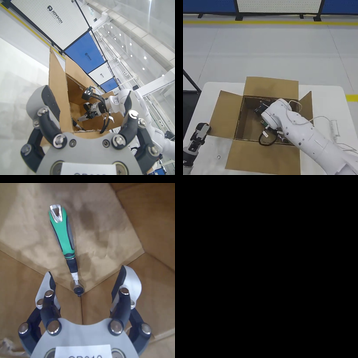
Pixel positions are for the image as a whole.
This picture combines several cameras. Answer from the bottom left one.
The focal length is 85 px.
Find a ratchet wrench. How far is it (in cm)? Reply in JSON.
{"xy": [63, 236], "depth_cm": 13.6}
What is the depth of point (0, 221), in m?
0.13
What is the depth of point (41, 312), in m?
0.07
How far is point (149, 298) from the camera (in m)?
0.14
